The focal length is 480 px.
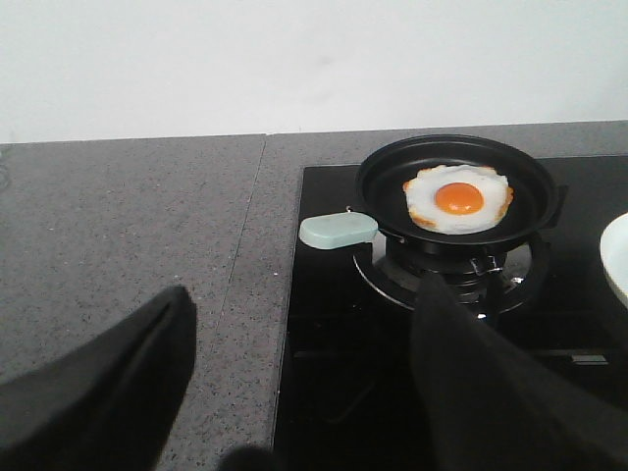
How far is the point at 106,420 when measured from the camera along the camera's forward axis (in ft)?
0.250

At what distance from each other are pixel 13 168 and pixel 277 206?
0.393 meters

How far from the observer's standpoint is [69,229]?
0.549 meters

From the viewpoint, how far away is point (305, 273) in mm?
460

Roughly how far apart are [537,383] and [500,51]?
621mm

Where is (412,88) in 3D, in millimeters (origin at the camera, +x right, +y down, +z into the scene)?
(133, -169, 655)

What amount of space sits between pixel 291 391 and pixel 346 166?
0.325 m

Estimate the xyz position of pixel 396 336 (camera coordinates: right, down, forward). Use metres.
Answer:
(0.067, 0.100, 0.393)

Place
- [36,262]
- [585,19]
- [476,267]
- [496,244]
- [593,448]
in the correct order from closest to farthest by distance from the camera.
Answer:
[593,448]
[496,244]
[476,267]
[36,262]
[585,19]

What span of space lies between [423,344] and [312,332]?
0.295 metres

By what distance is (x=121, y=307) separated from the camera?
0.445 metres

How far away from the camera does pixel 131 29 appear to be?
2.036 feet

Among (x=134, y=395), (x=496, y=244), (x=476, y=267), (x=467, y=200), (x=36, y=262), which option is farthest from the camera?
(x=36, y=262)

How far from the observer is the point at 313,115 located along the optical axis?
2.248 feet

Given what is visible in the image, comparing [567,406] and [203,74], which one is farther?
[203,74]

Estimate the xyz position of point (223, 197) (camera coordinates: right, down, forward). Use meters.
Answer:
(-0.110, -0.019, 0.580)

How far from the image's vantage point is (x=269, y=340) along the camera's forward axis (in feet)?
1.316

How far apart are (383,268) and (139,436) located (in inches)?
14.33

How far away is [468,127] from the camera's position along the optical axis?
68.6 centimetres

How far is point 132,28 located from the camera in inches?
24.39

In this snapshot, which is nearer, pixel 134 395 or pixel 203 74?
pixel 134 395

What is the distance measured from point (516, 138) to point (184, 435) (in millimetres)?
541

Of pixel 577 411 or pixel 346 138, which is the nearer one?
pixel 577 411
